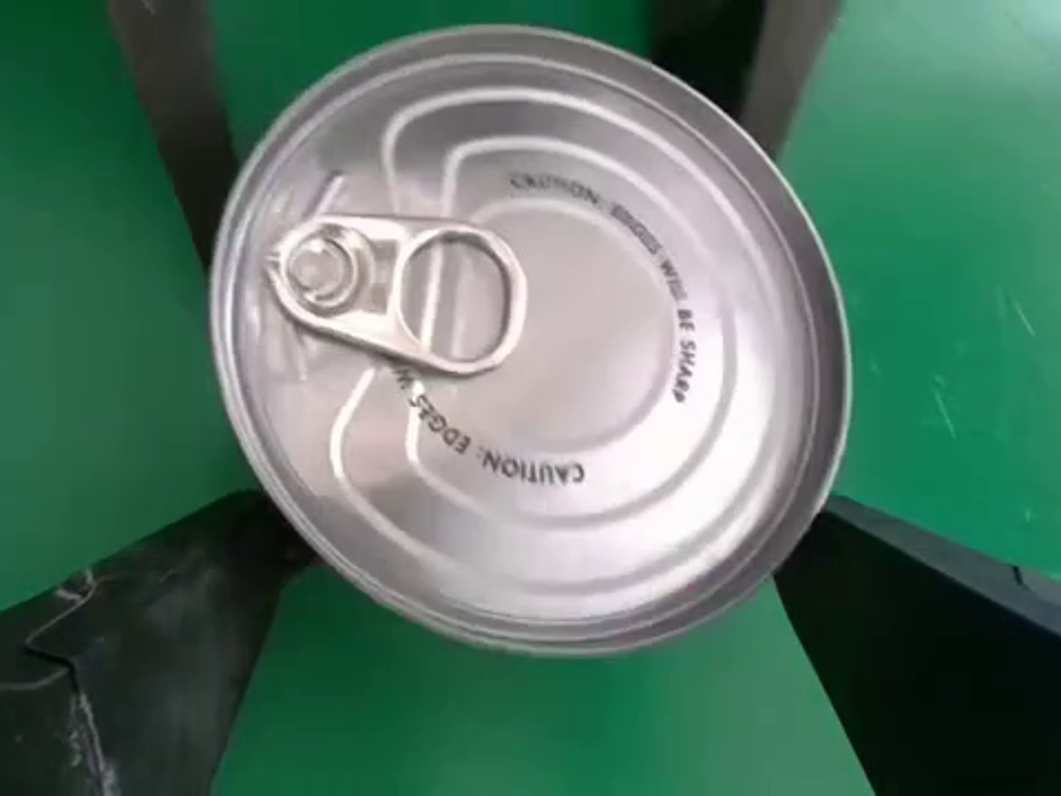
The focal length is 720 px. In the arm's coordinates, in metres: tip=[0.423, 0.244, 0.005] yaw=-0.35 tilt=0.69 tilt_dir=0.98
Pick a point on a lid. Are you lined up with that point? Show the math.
Lid: at (533, 332)
Going straight down, the gripper lands at: (541, 520)
Gap right in the picture ~ -0.010 m
Gap up in the picture ~ 0.018 m
Picture right, in the arm's axes = (cos(yaw), sin(yaw)) = (cos(-0.35), sin(-0.35)) = (0.939, -0.343)
Picture up, in the arm's axes = (-sin(yaw), cos(yaw)) = (0.343, 0.939)
Move = gap right * picture right + gap up * picture up = -0.010 * (0.939, -0.343) + 0.018 * (0.343, 0.939) = (-0.003, 0.020) m
Goal = tip + move = (0.423, 0.244) + (-0.003, 0.020) = (0.420, 0.264) m
Length of the move = sqrt((-0.003)**2 + 0.020**2) = 0.02022 m
Lined up (within 0.02 m)? 0.02022 >= 0.02, so no
